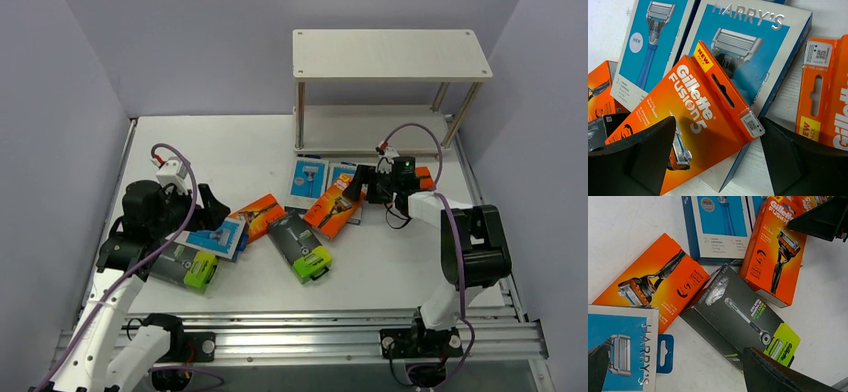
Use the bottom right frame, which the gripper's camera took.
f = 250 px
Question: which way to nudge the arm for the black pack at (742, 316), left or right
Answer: right

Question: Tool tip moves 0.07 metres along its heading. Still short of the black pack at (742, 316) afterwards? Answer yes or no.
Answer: yes

